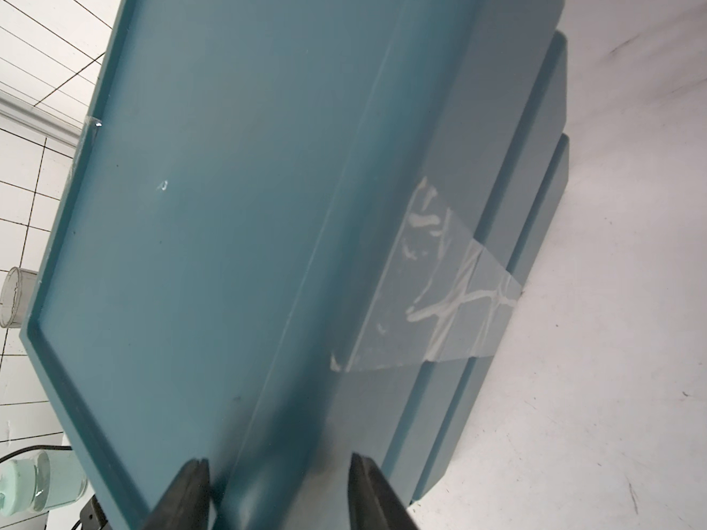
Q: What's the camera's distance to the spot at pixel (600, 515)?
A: 23.8 centimetres
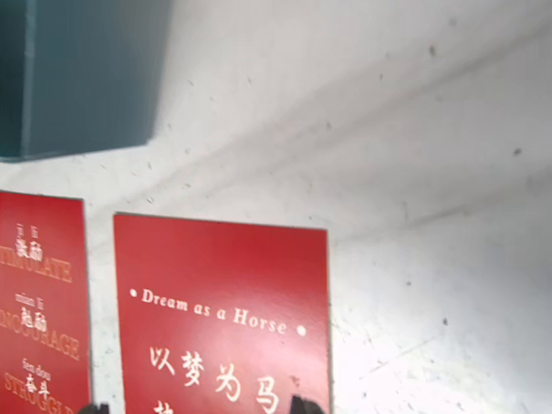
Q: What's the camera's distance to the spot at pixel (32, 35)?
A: 11.1 centimetres
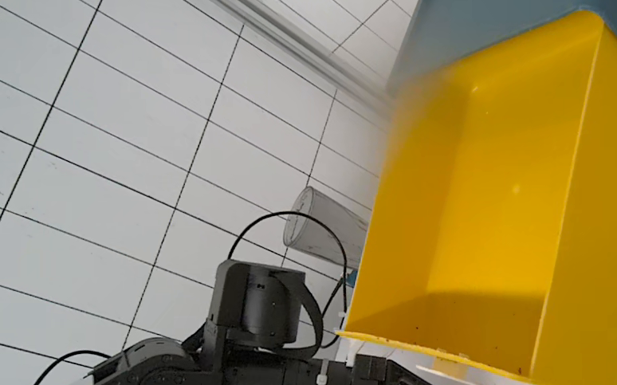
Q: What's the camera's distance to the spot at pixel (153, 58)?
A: 89.8 centimetres
